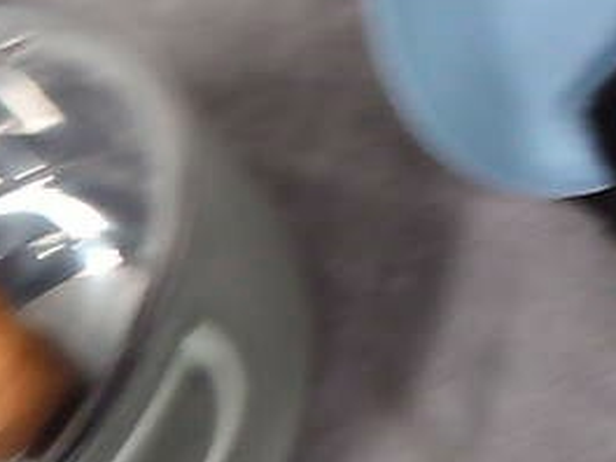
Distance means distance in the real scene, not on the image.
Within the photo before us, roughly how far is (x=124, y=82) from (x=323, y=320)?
14.3cm

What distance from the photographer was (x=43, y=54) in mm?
390

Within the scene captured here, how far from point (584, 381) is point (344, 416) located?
0.095 metres

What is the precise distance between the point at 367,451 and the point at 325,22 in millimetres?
233

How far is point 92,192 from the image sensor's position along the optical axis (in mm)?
441

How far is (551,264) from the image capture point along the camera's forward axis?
430 millimetres

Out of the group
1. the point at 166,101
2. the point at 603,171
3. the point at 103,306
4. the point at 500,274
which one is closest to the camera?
the point at 166,101

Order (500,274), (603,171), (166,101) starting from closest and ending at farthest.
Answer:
(166,101), (603,171), (500,274)

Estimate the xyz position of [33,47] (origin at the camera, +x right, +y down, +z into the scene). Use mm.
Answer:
(-102, -68, 389)

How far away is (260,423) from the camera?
36.2 cm

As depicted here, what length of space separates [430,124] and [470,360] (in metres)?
0.105

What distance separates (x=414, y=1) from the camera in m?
0.361

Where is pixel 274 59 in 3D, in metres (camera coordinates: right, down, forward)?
(-0.018, -0.089, 0.545)

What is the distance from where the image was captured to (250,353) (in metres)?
0.357

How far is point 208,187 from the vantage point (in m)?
0.362

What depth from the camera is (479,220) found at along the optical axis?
1.487 feet

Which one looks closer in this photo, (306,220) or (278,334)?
(278,334)

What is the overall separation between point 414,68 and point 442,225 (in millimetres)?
110

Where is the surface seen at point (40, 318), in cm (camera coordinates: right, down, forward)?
(-12.2, 4.0, 47.9)

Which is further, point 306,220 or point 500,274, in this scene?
point 306,220

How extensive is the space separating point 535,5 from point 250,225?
0.134 metres

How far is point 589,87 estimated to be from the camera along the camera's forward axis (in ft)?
1.351

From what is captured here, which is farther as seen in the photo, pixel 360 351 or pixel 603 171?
pixel 360 351
